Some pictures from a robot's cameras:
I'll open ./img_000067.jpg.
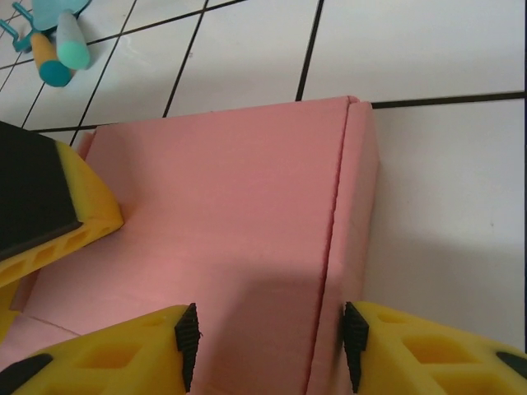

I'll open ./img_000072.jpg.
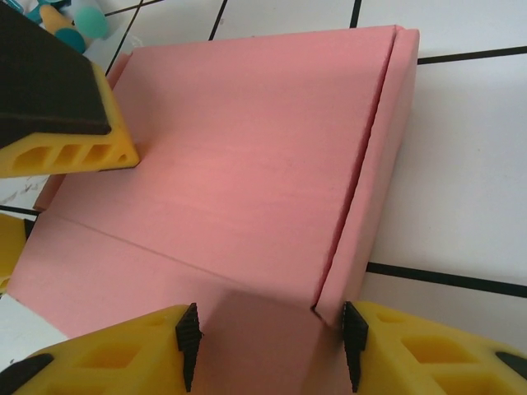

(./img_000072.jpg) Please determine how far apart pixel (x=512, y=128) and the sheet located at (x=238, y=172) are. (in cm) 10.7
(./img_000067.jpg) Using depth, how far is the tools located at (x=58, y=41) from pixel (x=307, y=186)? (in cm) 30.9
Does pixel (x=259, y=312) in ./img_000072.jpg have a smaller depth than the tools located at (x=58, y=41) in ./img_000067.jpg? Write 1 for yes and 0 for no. 1
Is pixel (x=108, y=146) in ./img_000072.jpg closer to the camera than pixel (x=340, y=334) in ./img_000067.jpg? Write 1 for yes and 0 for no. 0
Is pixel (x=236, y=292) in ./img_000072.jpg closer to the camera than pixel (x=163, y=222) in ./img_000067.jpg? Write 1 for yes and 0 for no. 1
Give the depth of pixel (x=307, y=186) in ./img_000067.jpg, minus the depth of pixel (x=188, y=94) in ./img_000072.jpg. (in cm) -3.9
